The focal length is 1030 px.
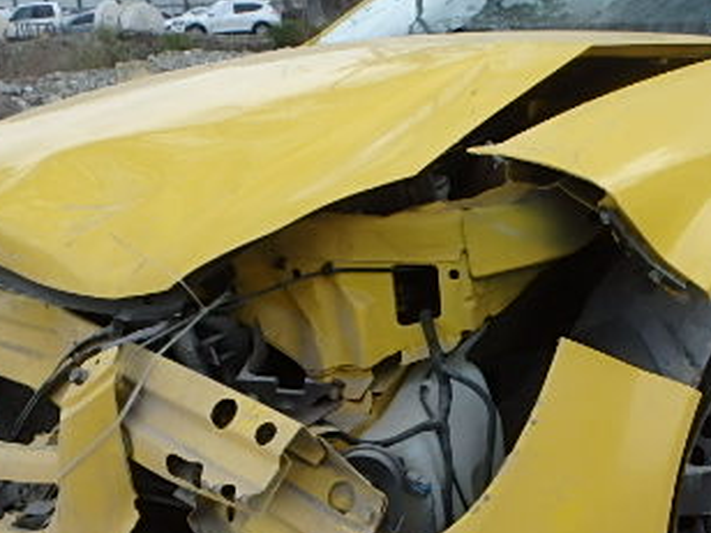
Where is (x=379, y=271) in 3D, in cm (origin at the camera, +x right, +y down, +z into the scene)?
(4, 1, 175)

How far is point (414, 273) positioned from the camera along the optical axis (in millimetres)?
1790

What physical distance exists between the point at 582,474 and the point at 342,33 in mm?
2102

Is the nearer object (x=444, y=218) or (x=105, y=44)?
(x=444, y=218)

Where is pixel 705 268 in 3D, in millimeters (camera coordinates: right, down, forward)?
(584, 2, 1667)

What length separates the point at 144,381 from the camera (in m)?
1.64

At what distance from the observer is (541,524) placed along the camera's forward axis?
149 cm

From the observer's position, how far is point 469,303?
1.74m

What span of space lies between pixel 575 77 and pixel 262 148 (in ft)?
2.70

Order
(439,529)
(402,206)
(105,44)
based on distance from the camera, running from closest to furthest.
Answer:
(439,529) → (402,206) → (105,44)

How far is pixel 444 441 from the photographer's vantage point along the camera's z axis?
163 cm

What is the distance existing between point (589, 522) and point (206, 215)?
2.57ft

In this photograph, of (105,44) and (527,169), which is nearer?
(527,169)

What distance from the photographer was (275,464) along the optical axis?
1480 mm

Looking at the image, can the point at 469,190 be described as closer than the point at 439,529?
No

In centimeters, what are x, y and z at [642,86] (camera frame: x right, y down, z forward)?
(54, -34, 192)

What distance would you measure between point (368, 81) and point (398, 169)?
44cm

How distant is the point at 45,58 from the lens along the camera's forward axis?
56.3 feet

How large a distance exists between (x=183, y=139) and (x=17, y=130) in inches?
22.2

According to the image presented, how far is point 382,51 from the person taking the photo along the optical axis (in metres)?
2.44

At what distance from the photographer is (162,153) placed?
6.20 ft

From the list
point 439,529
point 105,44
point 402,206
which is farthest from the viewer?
point 105,44

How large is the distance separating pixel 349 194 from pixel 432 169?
443mm
